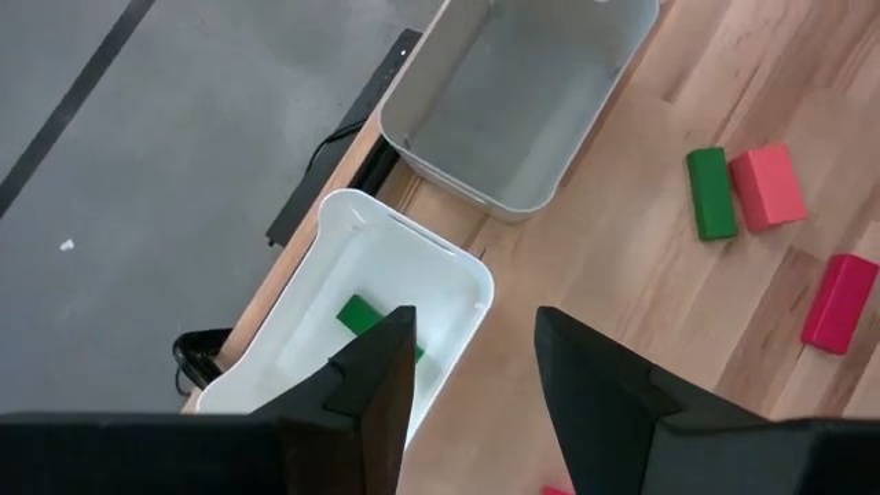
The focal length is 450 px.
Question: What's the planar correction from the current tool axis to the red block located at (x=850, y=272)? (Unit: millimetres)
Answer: 297 right; 74 down

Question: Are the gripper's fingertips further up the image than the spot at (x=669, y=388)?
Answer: Yes.

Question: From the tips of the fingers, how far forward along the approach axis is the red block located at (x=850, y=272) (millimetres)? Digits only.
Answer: 212

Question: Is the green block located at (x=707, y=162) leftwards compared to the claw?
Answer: No.

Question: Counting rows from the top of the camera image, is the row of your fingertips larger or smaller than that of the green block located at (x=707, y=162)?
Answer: Larger.

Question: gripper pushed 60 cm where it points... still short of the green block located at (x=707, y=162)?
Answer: No.

